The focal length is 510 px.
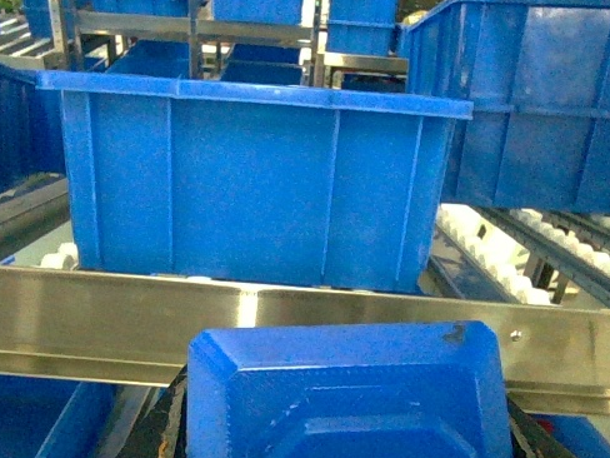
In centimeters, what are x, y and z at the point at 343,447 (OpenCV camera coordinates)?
(0.5, 2.9, 6.5)

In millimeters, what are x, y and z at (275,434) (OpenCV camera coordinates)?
(-4, 27, 65)

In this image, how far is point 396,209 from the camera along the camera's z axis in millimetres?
435

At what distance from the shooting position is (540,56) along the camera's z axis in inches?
32.06

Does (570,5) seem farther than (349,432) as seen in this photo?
Yes

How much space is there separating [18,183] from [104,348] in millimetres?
446

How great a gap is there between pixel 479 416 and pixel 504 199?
878mm

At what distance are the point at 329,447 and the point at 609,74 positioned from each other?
3.043 ft

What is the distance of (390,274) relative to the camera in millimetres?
455

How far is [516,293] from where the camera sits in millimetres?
516

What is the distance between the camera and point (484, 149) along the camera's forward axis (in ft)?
2.806

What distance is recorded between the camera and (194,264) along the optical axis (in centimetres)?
44.6

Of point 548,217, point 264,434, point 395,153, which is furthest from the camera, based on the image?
point 548,217

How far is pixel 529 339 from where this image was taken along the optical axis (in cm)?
41.6

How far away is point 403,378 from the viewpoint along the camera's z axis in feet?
0.220

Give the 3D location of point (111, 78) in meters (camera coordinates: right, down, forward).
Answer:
(-0.149, -0.116, 0.391)

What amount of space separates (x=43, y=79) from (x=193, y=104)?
4.56 inches

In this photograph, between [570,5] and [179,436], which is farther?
[570,5]

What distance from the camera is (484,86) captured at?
83.0 cm

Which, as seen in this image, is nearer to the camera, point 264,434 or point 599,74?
point 264,434

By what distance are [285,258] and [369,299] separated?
9.4 cm

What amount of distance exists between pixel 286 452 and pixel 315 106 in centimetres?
35.8

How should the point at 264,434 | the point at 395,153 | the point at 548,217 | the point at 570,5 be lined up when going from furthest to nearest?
1. the point at 548,217
2. the point at 570,5
3. the point at 395,153
4. the point at 264,434
